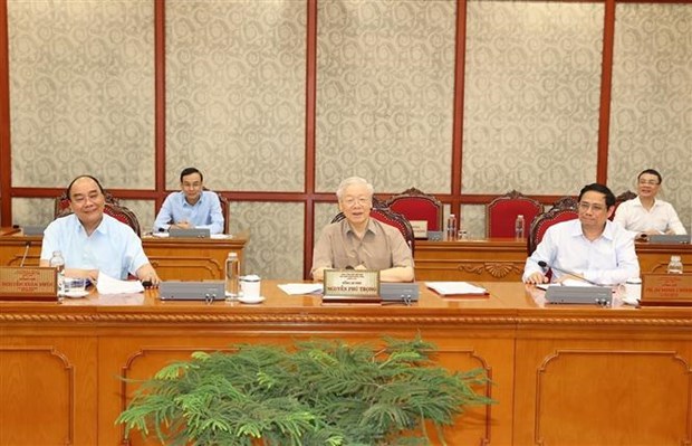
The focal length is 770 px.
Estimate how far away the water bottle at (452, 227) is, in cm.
585.5
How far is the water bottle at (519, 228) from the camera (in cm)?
615.6
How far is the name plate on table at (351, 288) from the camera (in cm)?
276.4
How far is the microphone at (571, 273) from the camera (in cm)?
354.1
